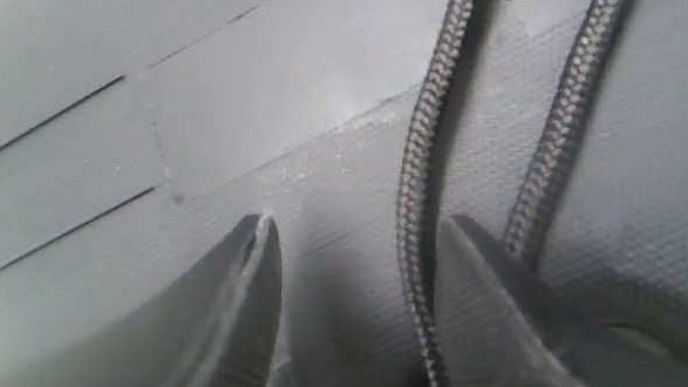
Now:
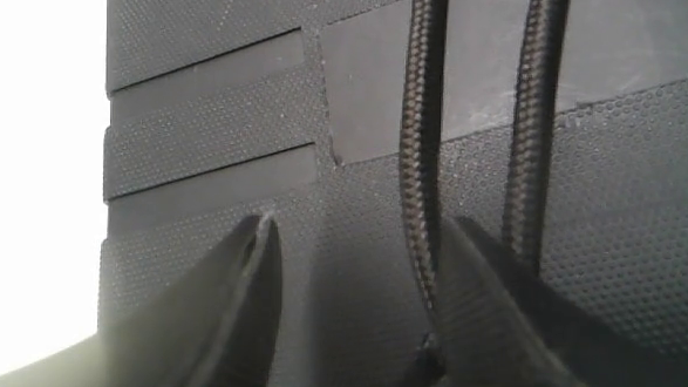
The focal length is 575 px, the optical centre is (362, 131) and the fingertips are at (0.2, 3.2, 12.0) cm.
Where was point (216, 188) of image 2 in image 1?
[65, 253]
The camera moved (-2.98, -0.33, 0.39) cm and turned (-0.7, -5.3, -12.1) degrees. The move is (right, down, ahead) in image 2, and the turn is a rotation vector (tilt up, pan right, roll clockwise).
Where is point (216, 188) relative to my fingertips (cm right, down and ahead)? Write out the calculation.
Same point in image 1: (65, 253)
Lens distortion: small
With the camera's turn undone = (65, 253) rotated by (0.7, 5.3, 12.1) degrees = (113, 184)
Disparity in x = 113 - 216 = -103 px
Pixels from centre = 113 - 362 = -249 px
Depth = (focal length * move right - pixels from centre * move ahead) / disparity = (575 * (-2.98) - (-249) * 0.39) / (-103) = (-1713.5 - (-97.11)) / (-103) = -1616.39 / (-103) = 15.7 cm
Right of the camera = (x - centre x) * depth / focal length = (216 - 362) * 15.7 / 575 = -4.0 cm
Down from the camera = (y - centre y) * depth / focal length = (188 - 131) * 15.7 / 575 = 1.6 cm
From the fingertips = (right, down, depth) - fingertips = (-4.0, 1.6, 15.7) - (0.2, 3.2, 12.0) = (-4.2, -1.6, 3.7) cm
Would closing now pinch that exact spot? no
